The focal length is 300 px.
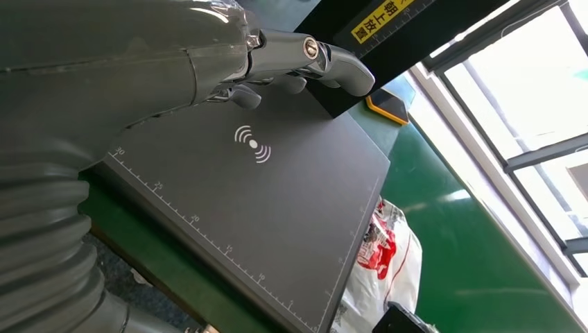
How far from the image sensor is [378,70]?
416 mm

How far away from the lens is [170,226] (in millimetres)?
278

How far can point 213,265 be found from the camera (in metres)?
0.287
